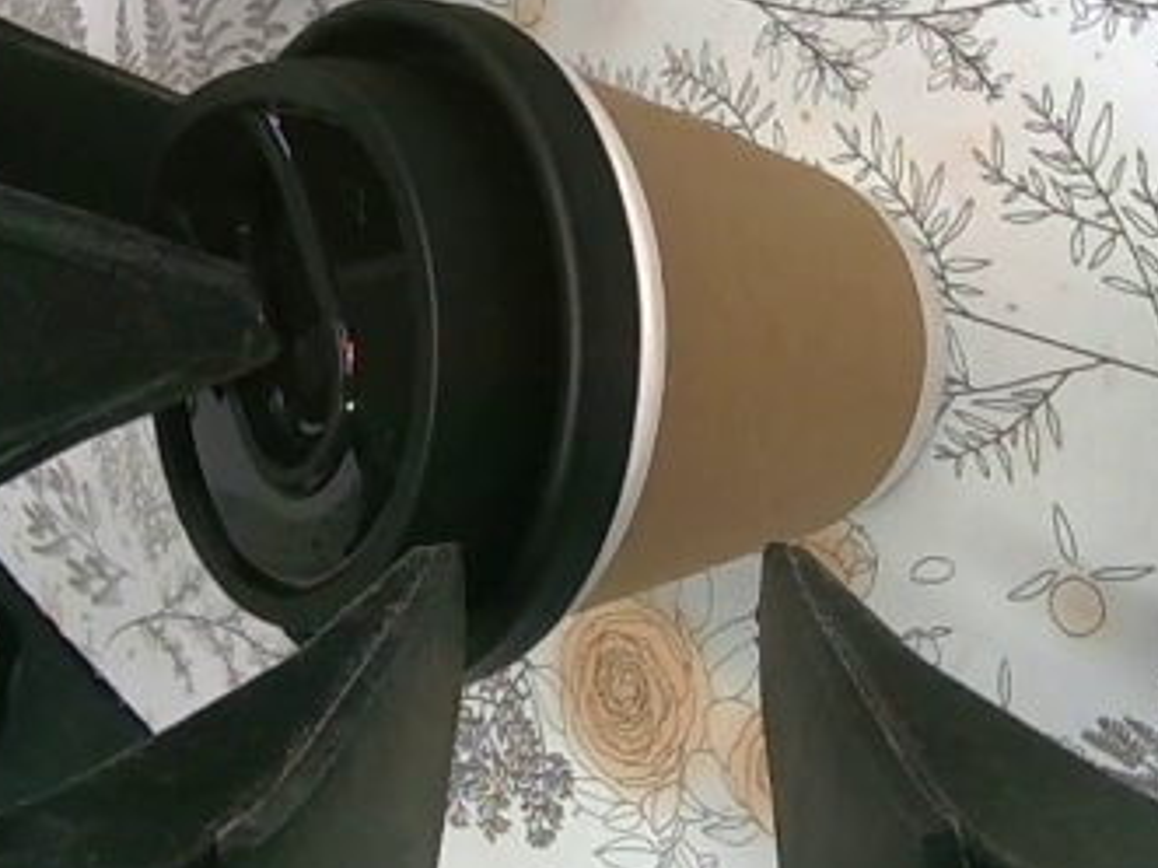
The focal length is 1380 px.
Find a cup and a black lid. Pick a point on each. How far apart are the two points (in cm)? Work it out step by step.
Cup: pixel (606, 351), depth ≈ 15.2 cm
Black lid: pixel (428, 218), depth ≈ 14.9 cm
Offset across the image ≈ 2.4 cm
Depth offset = 15.2 − 14.9 = 0.3 cm
Distance = √(offset across the image² + depth offset²) = √(2.4² + 0.3²) = 2.4 cm
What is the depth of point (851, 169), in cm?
24.2
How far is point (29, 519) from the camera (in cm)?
46.0
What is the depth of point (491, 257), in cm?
15.2
